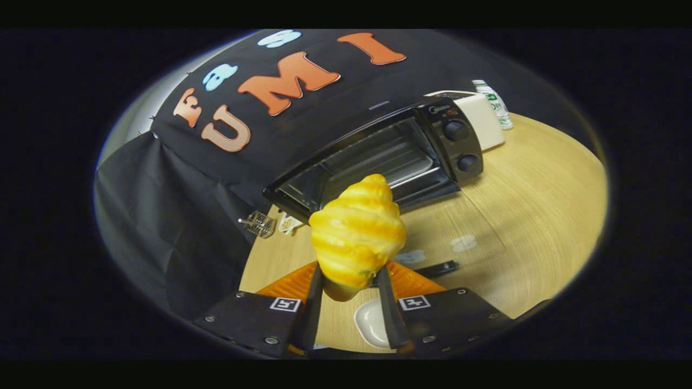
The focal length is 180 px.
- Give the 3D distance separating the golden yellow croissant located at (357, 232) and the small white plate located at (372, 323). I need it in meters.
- 0.205 m
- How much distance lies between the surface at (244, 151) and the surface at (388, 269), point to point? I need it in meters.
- 1.003 m
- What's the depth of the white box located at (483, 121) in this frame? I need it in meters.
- 0.235 m
